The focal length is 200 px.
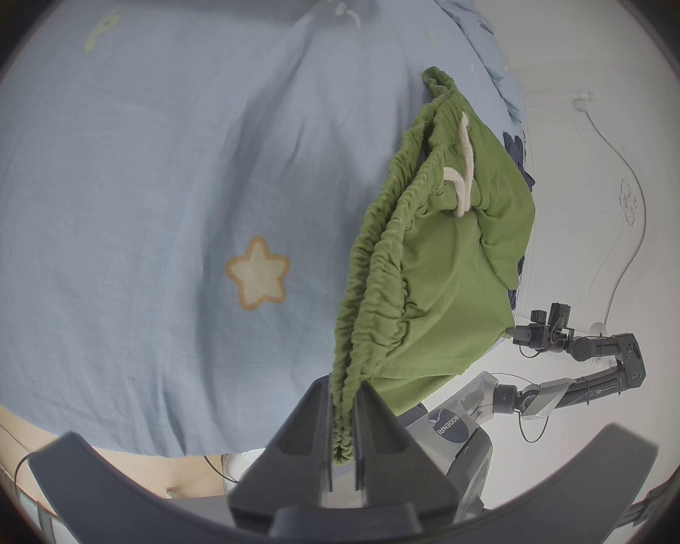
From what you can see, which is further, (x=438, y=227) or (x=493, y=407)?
(x=493, y=407)

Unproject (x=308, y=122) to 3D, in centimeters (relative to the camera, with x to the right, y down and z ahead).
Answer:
(-2.0, -9.3, 10.3)

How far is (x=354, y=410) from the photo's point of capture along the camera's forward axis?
0.217ft

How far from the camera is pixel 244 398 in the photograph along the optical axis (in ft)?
0.322

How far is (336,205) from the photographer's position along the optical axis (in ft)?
0.406

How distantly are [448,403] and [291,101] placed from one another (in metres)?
0.464

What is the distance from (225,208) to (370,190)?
0.327ft

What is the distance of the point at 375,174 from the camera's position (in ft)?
0.457

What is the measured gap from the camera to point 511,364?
2.257ft

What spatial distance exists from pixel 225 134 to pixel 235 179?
0.025 meters

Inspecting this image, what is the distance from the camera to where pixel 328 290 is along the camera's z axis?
128 millimetres

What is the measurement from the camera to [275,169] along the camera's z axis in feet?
0.323

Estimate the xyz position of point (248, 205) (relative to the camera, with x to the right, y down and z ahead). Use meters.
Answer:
(-0.047, -0.035, 0.093)

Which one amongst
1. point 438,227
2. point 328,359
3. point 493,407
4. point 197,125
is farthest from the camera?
point 493,407

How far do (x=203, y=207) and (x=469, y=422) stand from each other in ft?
1.453

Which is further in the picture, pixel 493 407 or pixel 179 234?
pixel 493 407

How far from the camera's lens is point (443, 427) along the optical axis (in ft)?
0.753

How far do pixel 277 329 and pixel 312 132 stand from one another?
122mm

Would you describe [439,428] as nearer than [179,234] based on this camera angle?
No

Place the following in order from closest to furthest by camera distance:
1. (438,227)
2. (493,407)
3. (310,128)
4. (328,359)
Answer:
(310,128) < (328,359) < (438,227) < (493,407)

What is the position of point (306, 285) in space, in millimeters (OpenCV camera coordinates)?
(-21, 8, 118)

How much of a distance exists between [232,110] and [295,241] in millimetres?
82

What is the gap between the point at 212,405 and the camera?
0.086m
